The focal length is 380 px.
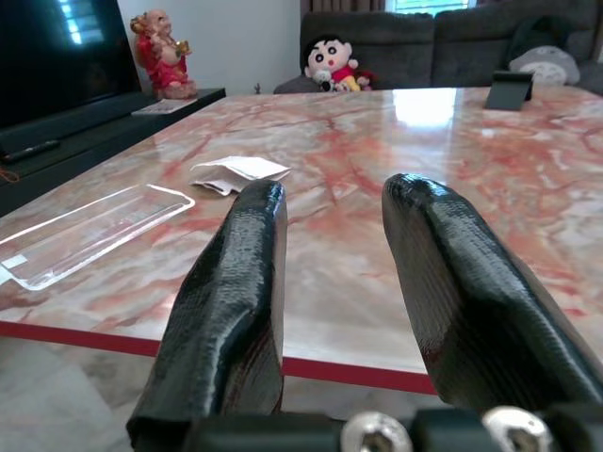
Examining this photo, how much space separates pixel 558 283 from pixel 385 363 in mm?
152

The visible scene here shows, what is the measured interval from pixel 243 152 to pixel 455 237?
0.57m

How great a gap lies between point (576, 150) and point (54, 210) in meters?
0.68

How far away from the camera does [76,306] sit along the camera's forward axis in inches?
11.77

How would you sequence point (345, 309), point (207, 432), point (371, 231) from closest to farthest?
point (207, 432)
point (345, 309)
point (371, 231)

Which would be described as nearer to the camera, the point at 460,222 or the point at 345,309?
the point at 460,222

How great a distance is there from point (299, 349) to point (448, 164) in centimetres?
35.1

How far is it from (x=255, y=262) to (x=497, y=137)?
2.032 feet

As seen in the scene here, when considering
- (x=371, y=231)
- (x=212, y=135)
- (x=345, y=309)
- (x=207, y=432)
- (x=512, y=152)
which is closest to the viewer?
(x=207, y=432)

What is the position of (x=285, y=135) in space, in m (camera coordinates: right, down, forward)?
(-0.030, -0.154, 0.672)

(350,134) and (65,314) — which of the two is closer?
(65,314)

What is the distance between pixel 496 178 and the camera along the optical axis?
447 mm

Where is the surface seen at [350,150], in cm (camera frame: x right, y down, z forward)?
(7.3, -10.8, 57.0)

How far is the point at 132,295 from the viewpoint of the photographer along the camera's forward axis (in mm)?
306

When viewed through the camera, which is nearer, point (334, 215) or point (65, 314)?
point (65, 314)

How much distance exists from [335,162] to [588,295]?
0.33 meters

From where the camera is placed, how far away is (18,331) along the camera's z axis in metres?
0.29

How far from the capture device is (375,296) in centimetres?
28.3

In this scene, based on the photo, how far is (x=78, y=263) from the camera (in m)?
0.35

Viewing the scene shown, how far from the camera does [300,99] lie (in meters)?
0.94

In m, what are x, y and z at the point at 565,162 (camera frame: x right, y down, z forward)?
(0.329, -0.075, 0.475)

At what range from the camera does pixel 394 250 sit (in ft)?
0.31

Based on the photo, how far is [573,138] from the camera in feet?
1.81
